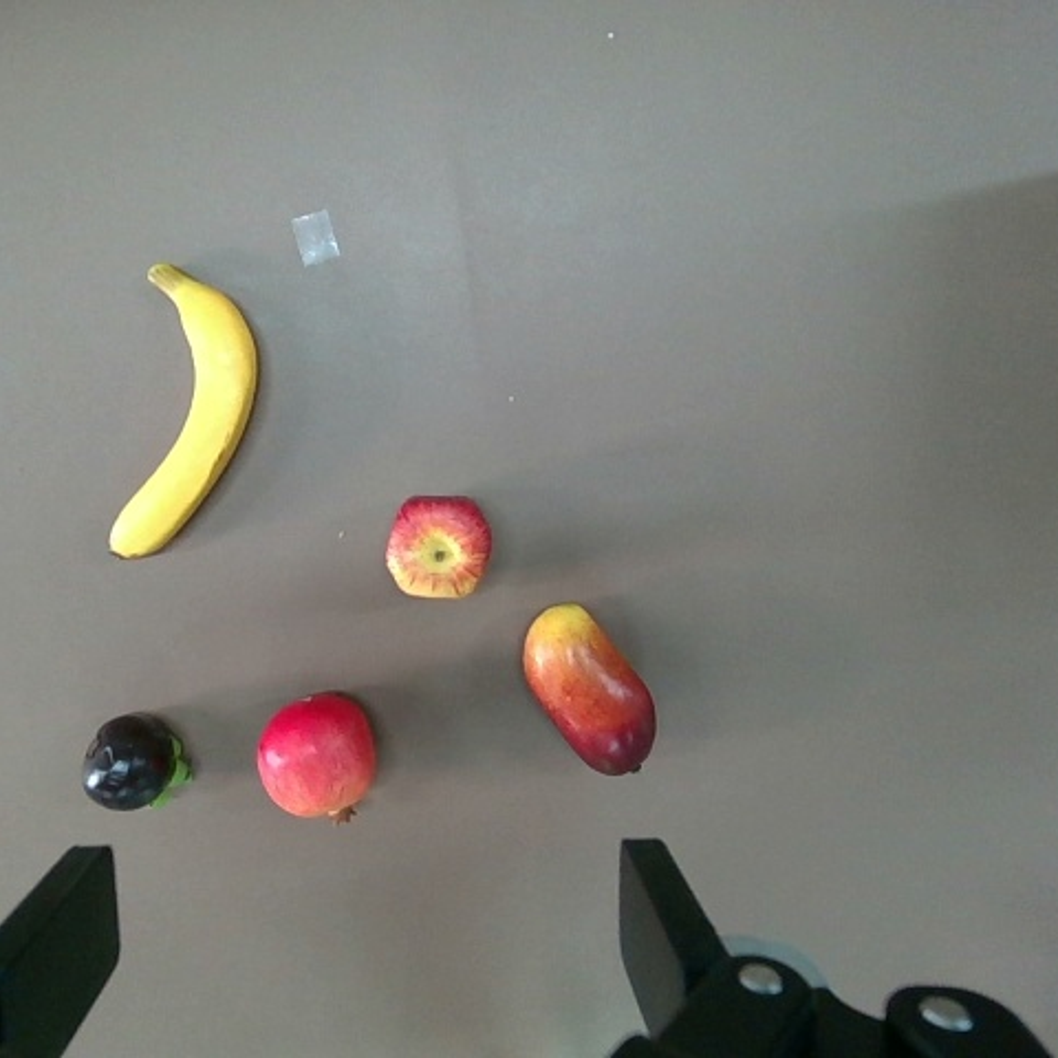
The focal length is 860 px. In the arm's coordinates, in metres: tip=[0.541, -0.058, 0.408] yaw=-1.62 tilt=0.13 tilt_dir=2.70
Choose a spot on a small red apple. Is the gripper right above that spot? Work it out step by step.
Small red apple: at (437, 549)
Where the gripper would land: (439, 520)
Error right in the image ≈ -0.002 m
Error up in the image ≈ -0.018 m
Image right, in the arm's axes = (cos(yaw), sin(yaw)) = (cos(-1.62), sin(-1.62)) = (-0.049, -0.999)
Image up, in the arm's axes = (-sin(yaw), cos(yaw)) = (0.999, -0.049)
Move = error right × image right + error up × image up = -0.002 × (-0.049, -0.999) + (-0.018) × (0.999, -0.049) = (-0.018, 0.003) m
New position = tip + move = (0.541, -0.058) + (-0.018, 0.003) = (0.523, -0.055) m
Distance to move = √((-0.018)² + 0.003²) = 0.018 m
Lined up (within 0.02 m)? 0.018 < 0.02, so yes
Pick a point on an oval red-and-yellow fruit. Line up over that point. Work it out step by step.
Oval red-and-yellow fruit: at (585, 684)
Where the gripper would land: (439, 520)
Error right in the image ≈ 0.089 m
Error up in the image ≈ -0.108 m
Image right, in the arm's axes = (cos(yaw), sin(yaw)) = (cos(-1.62), sin(-1.62)) = (-0.049, -0.999)
Image up, in the arm's axes = (-sin(yaw), cos(yaw)) = (0.999, -0.049)
Move = error right × image right + error up × image up = 0.089 × (-0.049, -0.999) + (-0.108) × (0.999, -0.049) = (-0.112, -0.084) m
New position = tip + move = (0.541, -0.058) + (-0.112, -0.084) = (0.429, -0.142) m
Distance to move = √((-0.112)² + (-0.084)²) = 0.140 m
Lined up to begin with (within 0.02 m)? 0.140 ≥ 0.02, so no
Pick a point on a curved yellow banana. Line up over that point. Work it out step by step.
Curved yellow banana: at (164, 505)
Where the gripper would land: (439, 520)
Error right in the image ≈ -0.176 m
Error up in the image ≈ 0.007 m
Image right, in the arm's axes = (cos(yaw), sin(yaw)) = (cos(-1.62), sin(-1.62)) = (-0.049, -0.999)
Image up, in the arm's axes = (-sin(yaw), cos(yaw)) = (0.999, -0.049)
Move = error right × image right + error up × image up = -0.176 × (-0.049, -0.999) + 0.007 × (0.999, -0.049) = (0.016, 0.175) m
New position = tip + move = (0.541, -0.058) + (0.016, 0.175) = (0.557, 0.117) m
Distance to move = √(0.016² + 0.175²) = 0.176 m
Lined up to begin with (within 0.02 m)? 0.176 ≥ 0.02, so no
